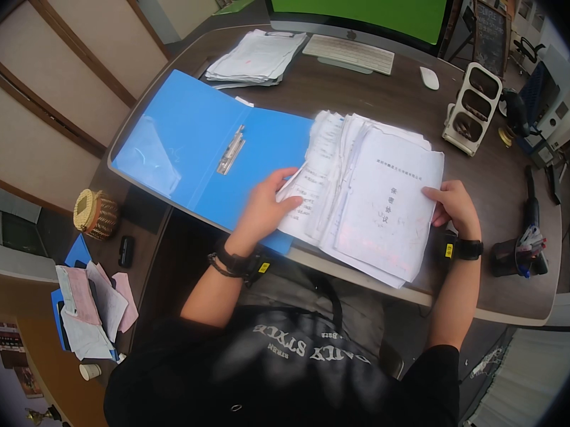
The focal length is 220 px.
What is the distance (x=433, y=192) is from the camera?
36.1cm

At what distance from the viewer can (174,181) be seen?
1.537ft

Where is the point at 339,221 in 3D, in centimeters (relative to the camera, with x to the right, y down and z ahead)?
(10.0, 1.5, 39.7)

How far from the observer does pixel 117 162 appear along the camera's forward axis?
0.414 m

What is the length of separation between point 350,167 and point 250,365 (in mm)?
393

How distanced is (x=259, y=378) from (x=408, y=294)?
324mm

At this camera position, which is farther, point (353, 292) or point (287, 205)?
point (353, 292)

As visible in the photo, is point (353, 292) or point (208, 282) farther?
point (353, 292)

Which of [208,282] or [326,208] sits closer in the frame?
[208,282]

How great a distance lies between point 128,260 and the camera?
609 millimetres

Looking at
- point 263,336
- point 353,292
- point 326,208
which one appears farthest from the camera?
point 353,292

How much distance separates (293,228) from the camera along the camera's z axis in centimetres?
39.3

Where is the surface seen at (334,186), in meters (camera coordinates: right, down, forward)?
(0.098, -0.054, 0.427)

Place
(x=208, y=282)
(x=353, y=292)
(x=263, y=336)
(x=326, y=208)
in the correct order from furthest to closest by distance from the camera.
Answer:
(x=353, y=292) > (x=326, y=208) > (x=208, y=282) > (x=263, y=336)

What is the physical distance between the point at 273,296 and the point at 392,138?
1.527 ft

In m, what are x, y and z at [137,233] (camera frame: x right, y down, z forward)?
(-0.498, 0.066, 0.622)

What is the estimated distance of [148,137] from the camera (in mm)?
452

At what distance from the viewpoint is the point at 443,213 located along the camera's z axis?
0.373 m

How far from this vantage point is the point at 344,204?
0.406 meters

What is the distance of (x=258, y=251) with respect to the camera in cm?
38.1

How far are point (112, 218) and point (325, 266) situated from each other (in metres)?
0.716

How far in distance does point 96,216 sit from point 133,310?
0.348 metres

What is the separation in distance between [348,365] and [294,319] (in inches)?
6.32
